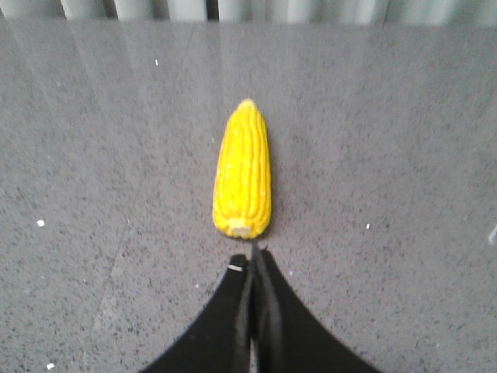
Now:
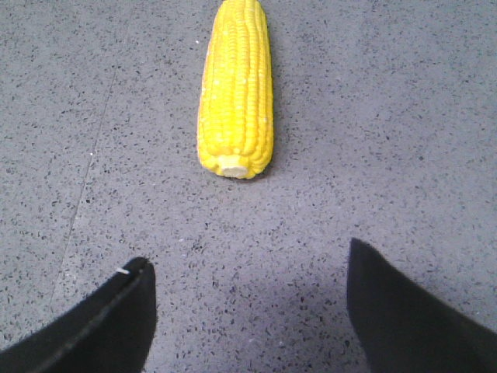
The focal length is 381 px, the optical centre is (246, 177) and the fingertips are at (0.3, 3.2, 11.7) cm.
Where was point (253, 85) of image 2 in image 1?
[256, 168]
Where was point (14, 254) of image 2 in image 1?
[62, 296]
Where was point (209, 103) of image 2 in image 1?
[223, 180]
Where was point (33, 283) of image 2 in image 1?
[76, 318]
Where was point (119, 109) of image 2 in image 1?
[151, 187]
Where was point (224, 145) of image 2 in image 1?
[234, 210]
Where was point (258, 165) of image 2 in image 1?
[260, 226]
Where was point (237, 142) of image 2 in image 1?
[243, 208]
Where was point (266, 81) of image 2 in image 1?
[266, 165]
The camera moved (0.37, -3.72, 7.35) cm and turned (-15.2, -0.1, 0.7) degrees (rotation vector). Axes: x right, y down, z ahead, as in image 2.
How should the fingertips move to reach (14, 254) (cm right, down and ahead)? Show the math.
Match in image 1: (62, 296)
Lens distortion: small
With the camera's turn undone = (62, 296) rotated by (15.2, 0.1, -0.7) degrees = (72, 193)
Disparity in y = 193 - 254 = -61 px
Pixels from centre = 193 - 177 = 16 px
Depth = (focal length * move down - pixels from centre * move ahead) / disparity = (381 * (-3.72) - 16 * 7.35) / (-61) = (-1417.32 - 117.6) / (-61) = -1534.92 / (-61) = 25.2 cm
Right of the camera ≈ -15.1 cm
Down from the camera ≈ 5.0 cm
Offset = (right, down, depth) - fingertips = (-15.1, 5.0, 25.2) - (0.3, 3.2, 11.7) = (-15.4, 1.8, 13.5) cm
Between the fingers? no
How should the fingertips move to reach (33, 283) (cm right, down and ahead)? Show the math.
Match in image 1: (76, 318)
Lens distortion: small
With the camera's turn undone = (76, 318) rotated by (15.2, 0.1, -0.7) degrees = (88, 213)
Disparity in y = 213 - 283 = -70 px
Pixels from centre = 213 - 177 = 36 px
Depth = (focal length * move down - pixels from centre * move ahead) / disparity = (381 * (-3.72) - 36 * 7.35) / (-70) = (-1417.32 - 264.6) / (-70) = -1681.92 / (-70) = 24.0 cm
Right of the camera = (x - centre x) * depth / focal length = (33 - 246) * 24.0 / 381 = -13.4 cm
Down from the camera = (y - centre y) * depth / focal length = (283 - 177) * 24.0 / 381 = 6.7 cm
Offset = (right, down, depth) - fingertips = (-13.4, 6.7, 24.0) - (0.3, 3.2, 11.7) = (-13.7, 3.5, 12.3) cm
Between the fingers? no
